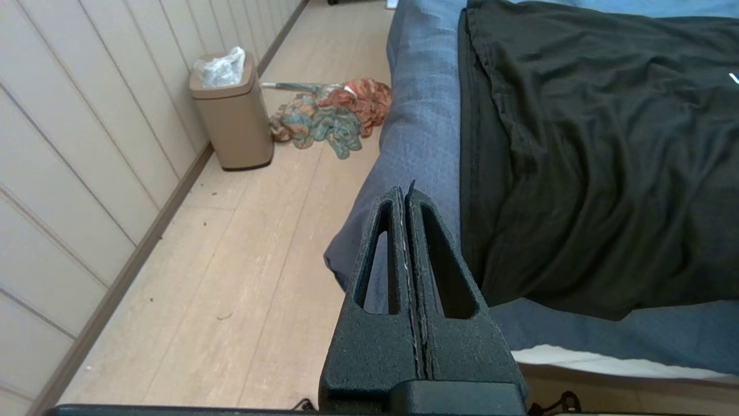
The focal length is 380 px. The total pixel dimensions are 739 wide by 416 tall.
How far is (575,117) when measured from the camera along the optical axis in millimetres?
383

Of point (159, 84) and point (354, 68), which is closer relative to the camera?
point (159, 84)

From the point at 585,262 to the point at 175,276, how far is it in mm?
1038

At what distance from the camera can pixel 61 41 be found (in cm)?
78.3

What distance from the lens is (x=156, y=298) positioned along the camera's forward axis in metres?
1.018

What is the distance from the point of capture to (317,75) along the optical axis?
63.85 inches

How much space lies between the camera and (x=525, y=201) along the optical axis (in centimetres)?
35.4

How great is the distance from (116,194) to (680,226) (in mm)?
1168

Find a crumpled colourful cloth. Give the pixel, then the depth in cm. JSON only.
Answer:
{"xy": [331, 113], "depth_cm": 144.2}

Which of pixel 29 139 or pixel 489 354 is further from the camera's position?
pixel 29 139

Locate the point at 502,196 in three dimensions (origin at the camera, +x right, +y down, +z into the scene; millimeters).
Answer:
(129, -17, 362)

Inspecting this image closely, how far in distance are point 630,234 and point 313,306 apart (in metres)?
0.771

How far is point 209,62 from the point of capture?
1123 millimetres

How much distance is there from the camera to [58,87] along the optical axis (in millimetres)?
794

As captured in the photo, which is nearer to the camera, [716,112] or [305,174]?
[716,112]

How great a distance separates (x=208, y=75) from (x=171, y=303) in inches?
25.85

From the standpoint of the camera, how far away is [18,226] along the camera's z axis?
0.777m

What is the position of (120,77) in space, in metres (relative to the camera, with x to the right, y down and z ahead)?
(-0.624, -0.344, 0.942)
